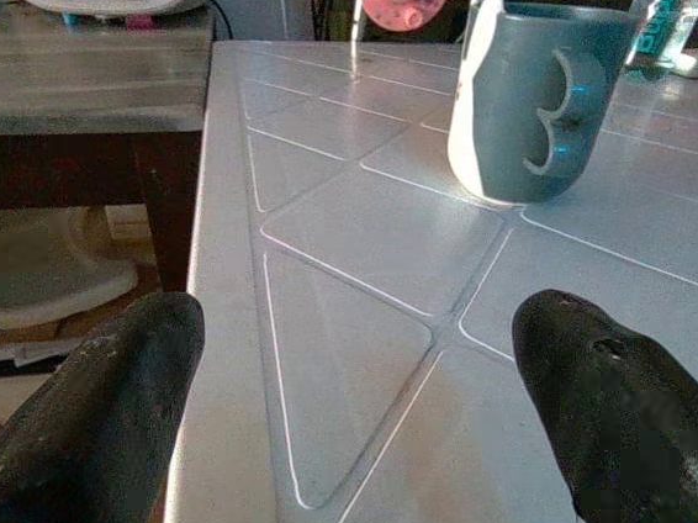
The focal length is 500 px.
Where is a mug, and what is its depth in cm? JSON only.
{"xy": [541, 64], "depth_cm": 22.2}
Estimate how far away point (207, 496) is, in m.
0.128
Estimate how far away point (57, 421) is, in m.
0.061
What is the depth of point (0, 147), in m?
0.396
